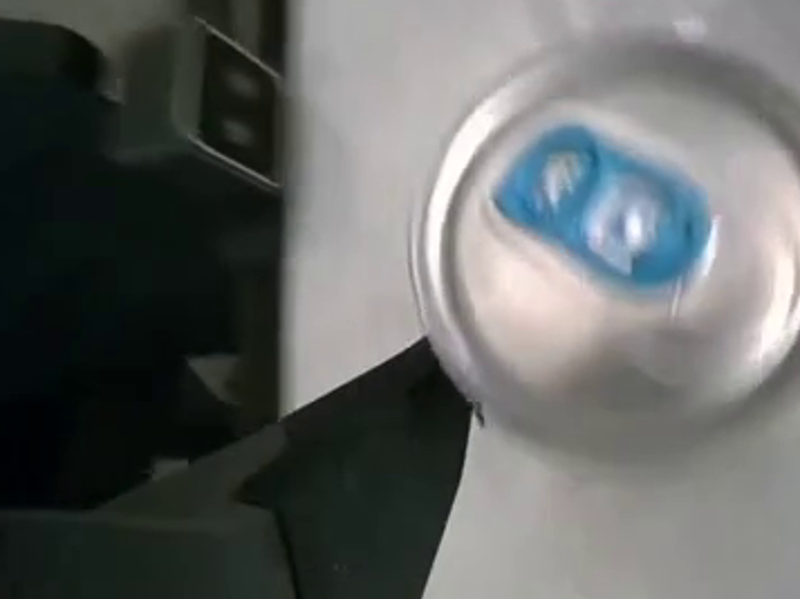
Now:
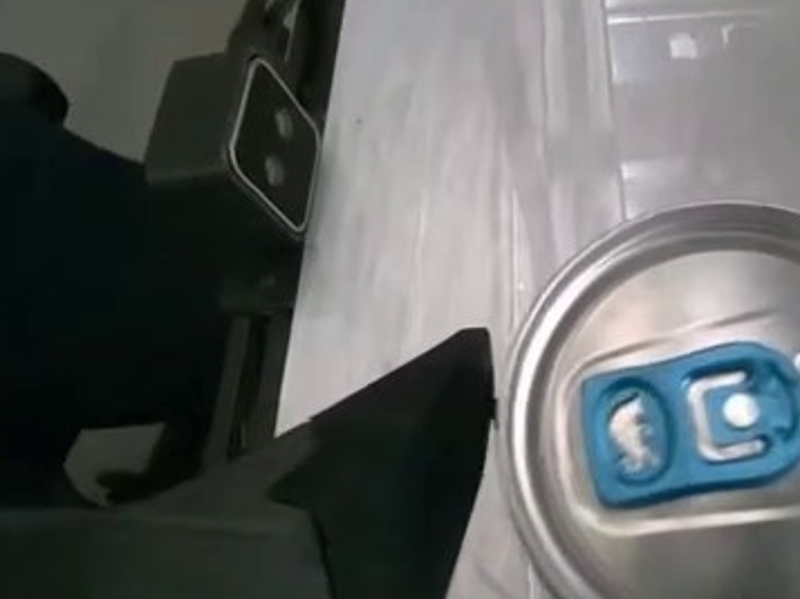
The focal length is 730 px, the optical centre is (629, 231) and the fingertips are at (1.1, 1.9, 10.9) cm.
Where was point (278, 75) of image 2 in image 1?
[234, 31]
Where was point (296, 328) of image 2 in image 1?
[290, 274]
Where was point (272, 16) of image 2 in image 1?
out of view
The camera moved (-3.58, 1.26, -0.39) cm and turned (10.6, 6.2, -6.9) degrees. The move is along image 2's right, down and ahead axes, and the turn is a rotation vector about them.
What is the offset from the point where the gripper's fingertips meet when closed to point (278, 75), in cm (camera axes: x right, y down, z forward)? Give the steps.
Same point in image 1: (234, 31)
Lens distortion: small
With the camera's turn undone = (234, 31) rotated by (-10.6, -6.2, 6.9) degrees = (164, 111)
Disparity in x = 164 − 278 = -114 px
Pixels from centre = 164 − 629 = -465 px
Depth = (focal length × move right − pixels from centre × move ahead) / disparity = (730 × (-3.58) − (-465) × (-0.39)) / (-114) = (-2613.4 − 181.35) / (-114) = -2794.75 / (-114) = 24.5 cm
Right of the camera = (x − centre x) × depth / focal length = (278 − 629) × 24.5 / 730 = -11.8 cm
Down from the camera = (y − centre y) × depth / focal length = (75 − 231) × 24.5 / 730 = -5.2 cm
From the fingertips = (right, down, depth) − fingertips = (-11.8, -5.2, 24.5) − (1.1, 1.9, 10.9) = (-12.9, -7.1, 13.6) cm
Is that point where the fingertips would close? no
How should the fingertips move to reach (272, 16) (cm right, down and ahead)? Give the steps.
Same point in image 1: out of view, so can't triangulate
Depth ≈ 25.4 cm
Right of the camera ≈ -12.6 cm
Down from the camera ≈ -7.5 cm
From the fingertips = (right, down, depth) − fingertips = (-12.6, -7.5, 25.4) − (1.1, 1.9, 10.9) = (-13.7, -9.4, 14.5) cm
Is that point where the fingertips would close? no
